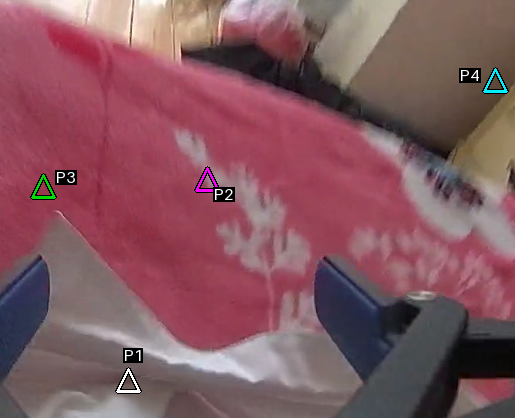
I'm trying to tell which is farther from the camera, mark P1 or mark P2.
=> Mark P2
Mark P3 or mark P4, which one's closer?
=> Mark P3
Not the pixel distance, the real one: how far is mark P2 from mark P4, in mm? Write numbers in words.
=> One thousand four hundred thirty-six millimetres
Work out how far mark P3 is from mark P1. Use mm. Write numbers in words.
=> One hundred forty-one millimetres
